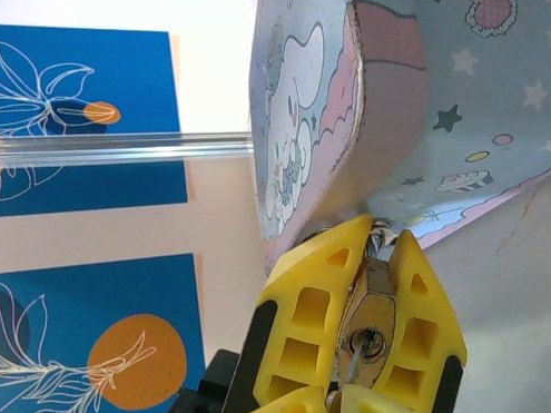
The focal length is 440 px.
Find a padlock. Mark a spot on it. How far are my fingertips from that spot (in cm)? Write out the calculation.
Where the fingertips would meet: at (335, 412), depth ≈ 9.4 cm
Padlock: at (365, 322), depth ≈ 10.7 cm
Forward = object depth - fingertip depth = 10.7 - 9.4 = 1.3 cm
Right of the fingertips ≈ 0.7 cm
Down from the fingertips ≈ -1.7 cm
Total distance = sqrt(forward^2 + right^2 + down^2) = sqrt(1.3^2 + 0.7^2 + (-1.7)^2) = 2.3 cm
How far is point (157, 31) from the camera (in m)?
0.655
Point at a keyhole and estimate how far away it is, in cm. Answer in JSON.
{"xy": [364, 345], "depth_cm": 11.1}
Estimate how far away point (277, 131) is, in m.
0.191
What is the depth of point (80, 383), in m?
0.725
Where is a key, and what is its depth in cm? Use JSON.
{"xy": [352, 370], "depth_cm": 11.1}
